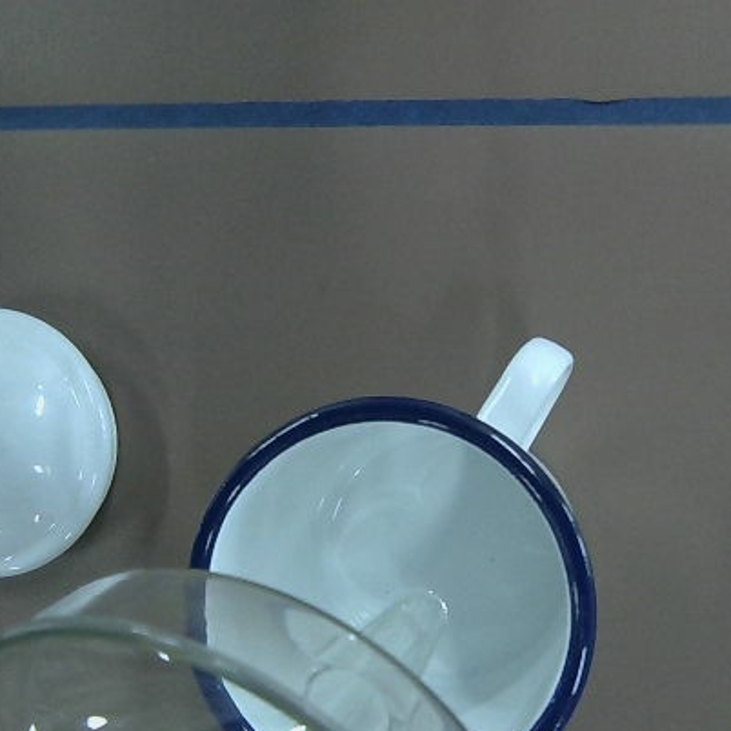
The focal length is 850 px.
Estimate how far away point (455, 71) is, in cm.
31.3
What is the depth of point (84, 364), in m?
0.33
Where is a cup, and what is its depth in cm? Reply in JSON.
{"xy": [373, 504], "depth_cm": 28.4}
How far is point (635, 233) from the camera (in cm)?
30.3
